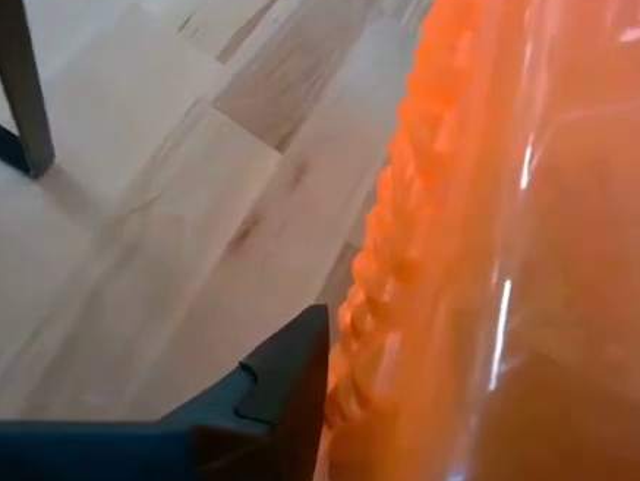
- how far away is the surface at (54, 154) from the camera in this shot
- 18.4 centimetres, roughly.
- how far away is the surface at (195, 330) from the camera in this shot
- 18.5 centimetres, roughly.
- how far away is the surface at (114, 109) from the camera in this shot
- 19.7 centimetres, roughly.
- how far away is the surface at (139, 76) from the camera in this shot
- 20.5 centimetres, roughly.
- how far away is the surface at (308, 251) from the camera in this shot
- 21.2 centimetres, roughly.
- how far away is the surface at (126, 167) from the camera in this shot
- 19.3 centimetres, roughly.
